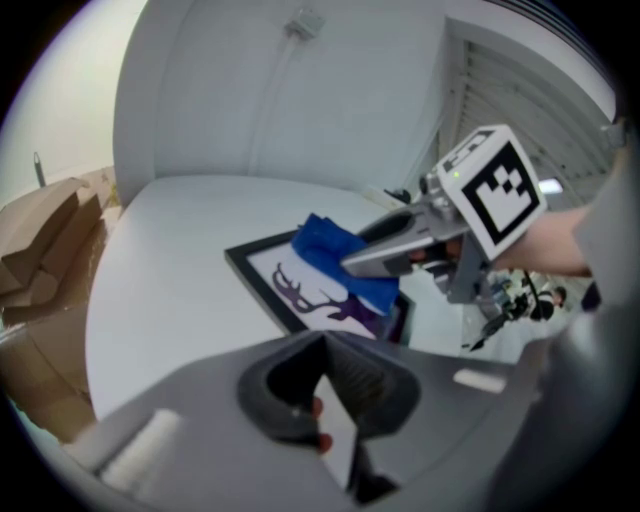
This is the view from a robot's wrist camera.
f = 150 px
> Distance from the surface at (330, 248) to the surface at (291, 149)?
Around 45.6 centimetres.
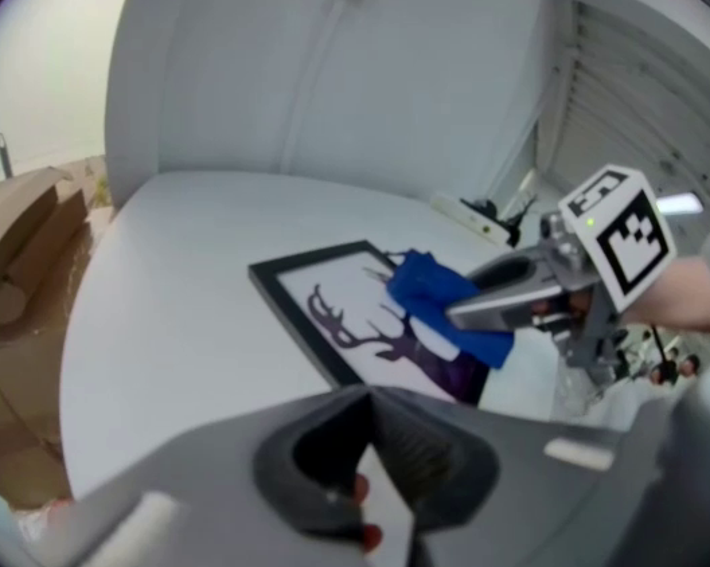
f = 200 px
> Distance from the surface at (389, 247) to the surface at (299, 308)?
Around 19.0 centimetres.
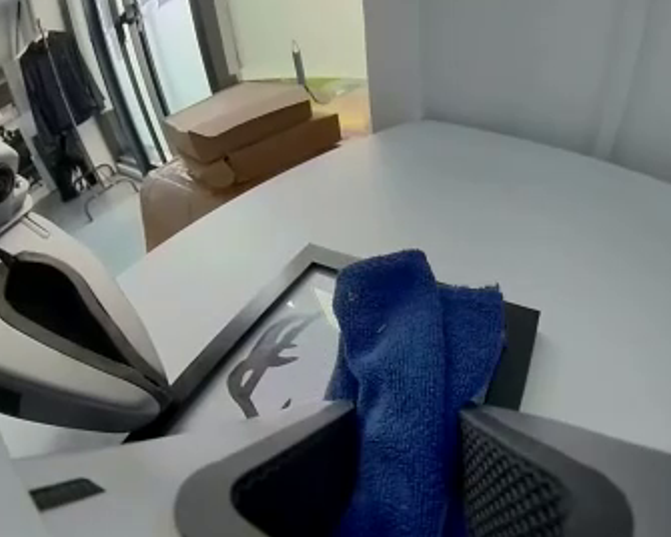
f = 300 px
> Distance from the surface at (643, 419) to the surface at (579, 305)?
Around 7.3 centimetres.
